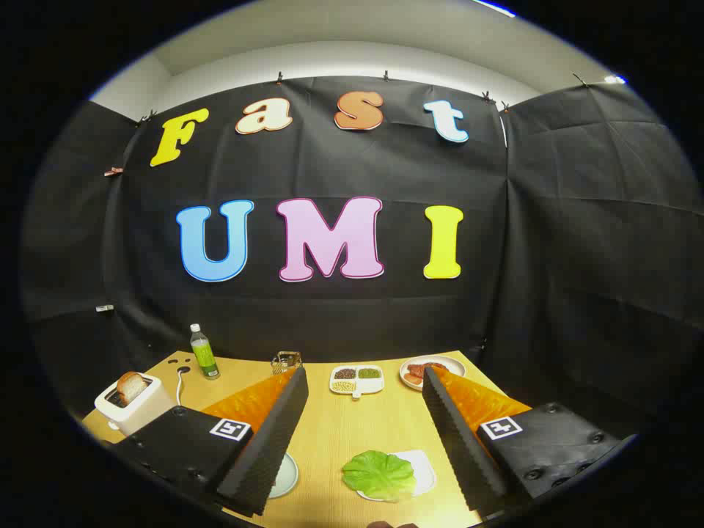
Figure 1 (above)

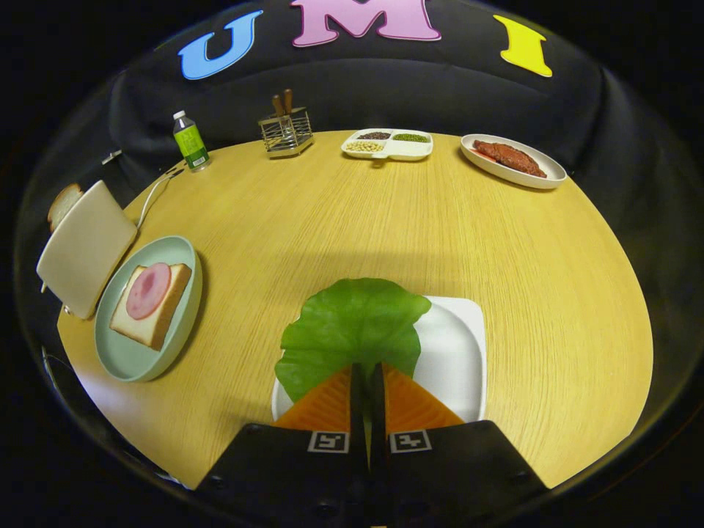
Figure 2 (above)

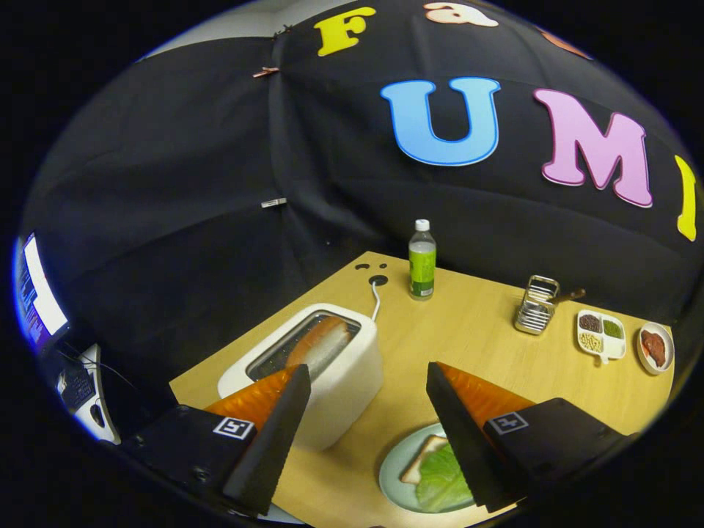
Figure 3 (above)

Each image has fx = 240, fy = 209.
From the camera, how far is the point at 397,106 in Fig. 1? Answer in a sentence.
The distance from the camera to the point at 397,106 in Fig. 1 is 32.2 inches.

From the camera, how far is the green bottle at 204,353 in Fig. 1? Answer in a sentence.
The distance from the camera to the green bottle at 204,353 in Fig. 1 is 23.6 inches.

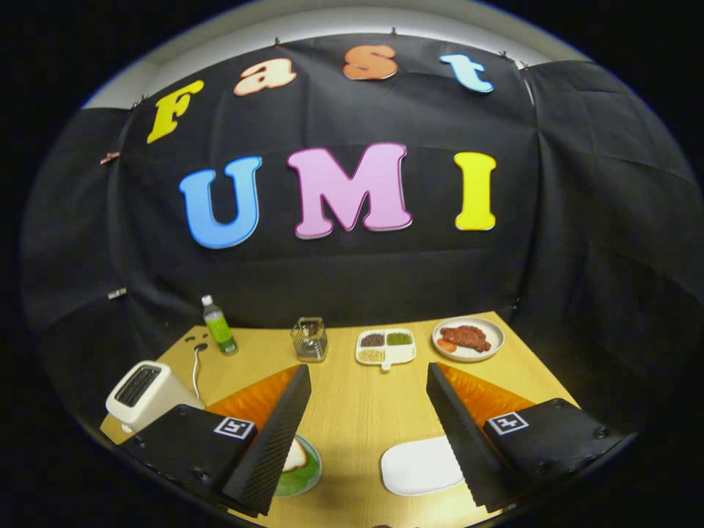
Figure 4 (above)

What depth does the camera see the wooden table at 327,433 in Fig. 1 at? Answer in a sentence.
The distance from the camera to the wooden table at 327,433 in Fig. 1 is 15.8 inches.

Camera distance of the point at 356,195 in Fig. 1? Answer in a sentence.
The estimated depth of the point at 356,195 in Fig. 1 from the camera is 32.0 inches.

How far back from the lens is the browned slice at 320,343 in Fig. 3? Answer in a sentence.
The photo places the browned slice at 320,343 in Fig. 3 at a depth of 9.8 inches.

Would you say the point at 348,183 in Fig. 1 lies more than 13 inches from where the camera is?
yes

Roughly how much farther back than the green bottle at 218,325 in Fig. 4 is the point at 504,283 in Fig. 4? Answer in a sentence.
Depth-wise, the point at 504,283 in Fig. 4 exceeds the green bottle at 218,325 in Fig. 4 by 7.3 inches.

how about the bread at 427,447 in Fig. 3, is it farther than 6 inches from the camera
yes

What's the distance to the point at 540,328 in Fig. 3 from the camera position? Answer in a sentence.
The depth of the point at 540,328 in Fig. 3 is 14.6 inches.

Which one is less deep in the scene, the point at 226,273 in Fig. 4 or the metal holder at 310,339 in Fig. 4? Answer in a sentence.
Between the point at 226,273 in Fig. 4 and the metal holder at 310,339 in Fig. 4, the lens is nearest to the metal holder at 310,339 in Fig. 4.

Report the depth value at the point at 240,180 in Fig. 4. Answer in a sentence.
The depth of the point at 240,180 in Fig. 4 is 27.4 inches.

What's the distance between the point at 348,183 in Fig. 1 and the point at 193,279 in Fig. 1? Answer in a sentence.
The point at 348,183 in Fig. 1 and the point at 193,279 in Fig. 1 are 28.3 inches apart.

